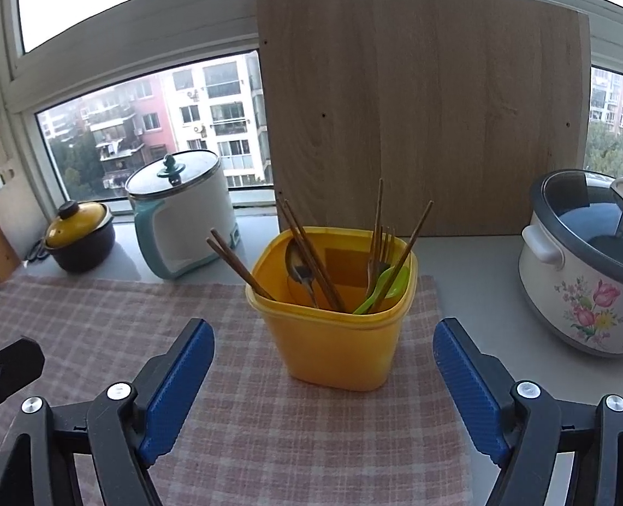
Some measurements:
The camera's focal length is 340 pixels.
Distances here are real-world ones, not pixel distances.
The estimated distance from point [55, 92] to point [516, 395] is 0.845 m.
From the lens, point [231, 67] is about 0.542 m away.
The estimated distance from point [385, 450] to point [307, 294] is 0.190 m.
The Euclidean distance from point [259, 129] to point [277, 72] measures 0.182 m.
